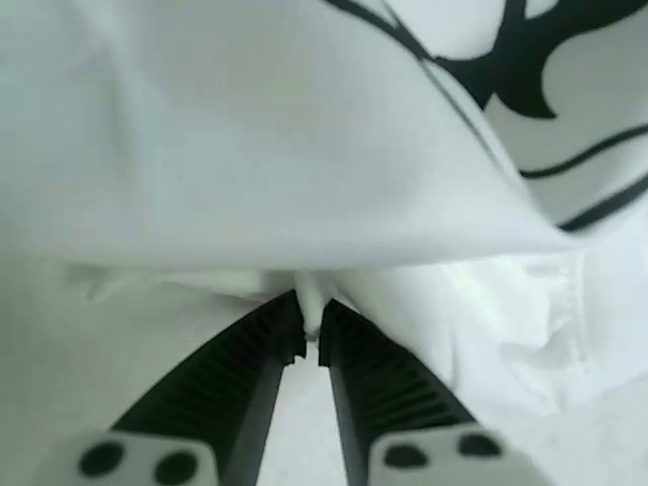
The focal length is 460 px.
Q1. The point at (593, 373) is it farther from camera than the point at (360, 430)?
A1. yes

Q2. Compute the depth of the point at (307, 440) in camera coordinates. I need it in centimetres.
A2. 13.1

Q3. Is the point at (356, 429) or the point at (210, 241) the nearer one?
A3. point at (356, 429)

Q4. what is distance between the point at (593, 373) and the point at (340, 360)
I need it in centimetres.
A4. 8.3

